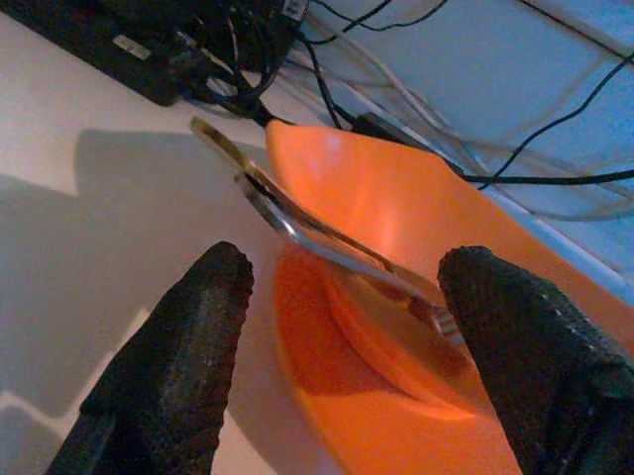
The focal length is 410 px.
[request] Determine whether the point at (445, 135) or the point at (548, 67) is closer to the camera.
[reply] The point at (548, 67).
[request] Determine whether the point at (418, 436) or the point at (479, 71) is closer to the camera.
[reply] The point at (418, 436).
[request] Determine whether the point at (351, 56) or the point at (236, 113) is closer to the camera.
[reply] The point at (236, 113).
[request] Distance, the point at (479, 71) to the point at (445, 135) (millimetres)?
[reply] 73mm.
